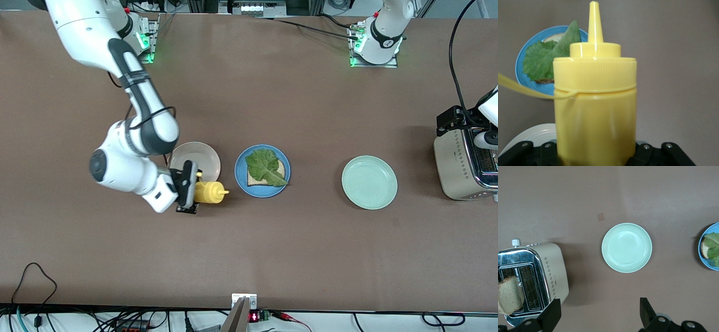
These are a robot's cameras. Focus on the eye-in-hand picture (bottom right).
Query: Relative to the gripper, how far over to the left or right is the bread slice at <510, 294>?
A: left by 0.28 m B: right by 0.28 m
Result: A
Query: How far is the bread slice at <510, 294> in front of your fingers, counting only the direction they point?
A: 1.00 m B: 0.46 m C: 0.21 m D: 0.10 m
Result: C
